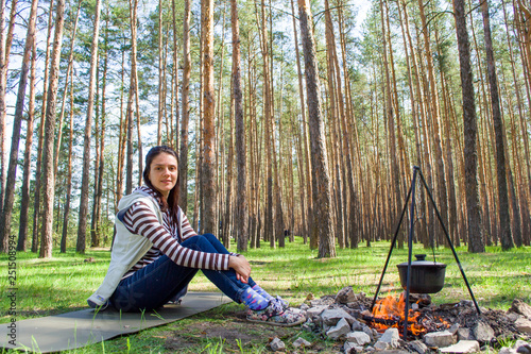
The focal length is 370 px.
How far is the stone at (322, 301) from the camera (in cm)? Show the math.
Edges: (310, 305), (335, 299)
Actual span ≈ 23.1 cm
Apparent span = sqrt((335 - 310)^2 + (305 - 299)^2) = 26 px
Depth = focal length * actual span / apparent span = 370 * 23.1 / 26 = 328.7 cm
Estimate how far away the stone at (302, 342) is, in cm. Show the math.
Edges: (292, 344), (311, 343)
Actual span ≈ 12.0 cm
Apparent span = sqrt((311 - 292)^2 + (344 - 343)^2) = 19 px
Depth = focal length * actual span / apparent span = 370 * 12.0 / 19 = 233.7 cm
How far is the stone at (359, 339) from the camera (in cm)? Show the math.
Edges: (345, 337), (370, 339)
Actual span ≈ 16.1 cm
Apparent span = sqrt((370 - 345)^2 + (339 - 337)^2) = 25 px
Depth = focal length * actual span / apparent span = 370 * 16.1 / 25 = 238.3 cm
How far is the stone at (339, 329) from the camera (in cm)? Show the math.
Edges: (327, 338), (347, 321)
Actual span ≈ 17.7 cm
Apparent span = sqrt((347 - 327)^2 + (338 - 321)^2) = 26 px
Depth = focal length * actual span / apparent span = 370 * 17.7 / 26 = 251.9 cm
